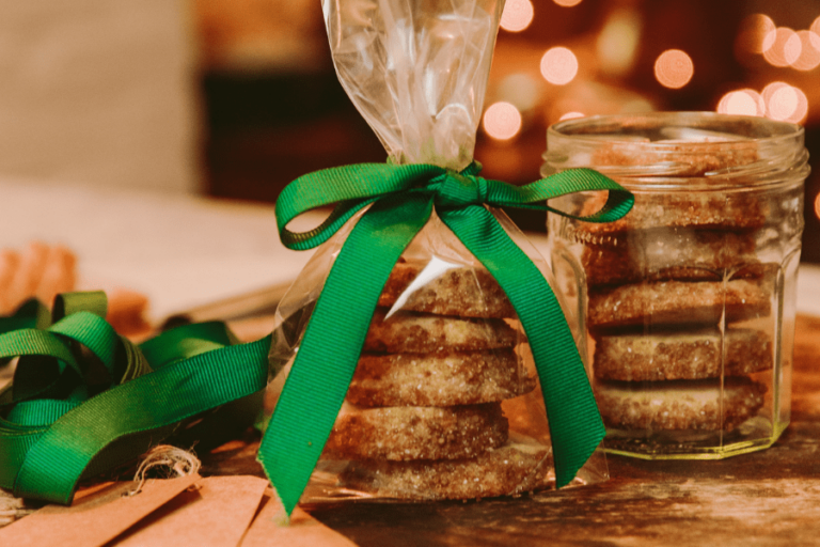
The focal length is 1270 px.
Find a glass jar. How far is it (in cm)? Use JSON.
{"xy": [683, 276], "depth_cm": 38.3}
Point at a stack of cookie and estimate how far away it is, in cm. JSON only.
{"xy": [679, 310], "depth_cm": 38.3}
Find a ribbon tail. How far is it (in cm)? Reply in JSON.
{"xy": [336, 342], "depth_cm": 35.1}
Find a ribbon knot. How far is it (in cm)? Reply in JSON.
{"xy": [458, 189], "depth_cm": 36.7}
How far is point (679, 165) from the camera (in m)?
0.379
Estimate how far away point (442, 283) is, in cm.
35.9
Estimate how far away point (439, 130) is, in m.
0.377
